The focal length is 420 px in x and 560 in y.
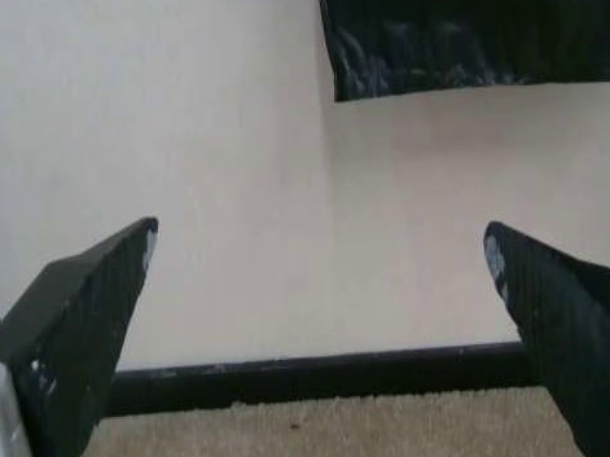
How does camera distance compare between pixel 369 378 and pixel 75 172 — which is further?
pixel 369 378

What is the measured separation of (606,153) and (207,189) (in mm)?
403

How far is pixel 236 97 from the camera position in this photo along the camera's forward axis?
0.39 metres

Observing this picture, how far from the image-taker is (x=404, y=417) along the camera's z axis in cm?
51.6

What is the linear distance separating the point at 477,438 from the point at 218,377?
0.32 metres

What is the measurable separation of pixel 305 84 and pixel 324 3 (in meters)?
0.08

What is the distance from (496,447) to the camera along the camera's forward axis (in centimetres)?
49.2

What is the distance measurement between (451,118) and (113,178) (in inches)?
13.24

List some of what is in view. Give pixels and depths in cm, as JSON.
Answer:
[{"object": "black baseboard", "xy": [314, 377], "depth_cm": 51.9}]

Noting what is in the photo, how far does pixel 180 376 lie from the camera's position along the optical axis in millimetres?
508

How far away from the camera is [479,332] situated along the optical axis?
0.51 meters

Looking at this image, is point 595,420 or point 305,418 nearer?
point 595,420

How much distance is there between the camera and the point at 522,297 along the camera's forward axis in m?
0.11

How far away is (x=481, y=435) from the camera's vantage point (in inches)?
19.74

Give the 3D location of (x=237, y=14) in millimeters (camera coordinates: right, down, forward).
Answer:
(-58, -139, 361)

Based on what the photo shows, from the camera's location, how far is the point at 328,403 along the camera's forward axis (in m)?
0.53

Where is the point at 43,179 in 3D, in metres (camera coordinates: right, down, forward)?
(-0.263, -0.037, 0.406)
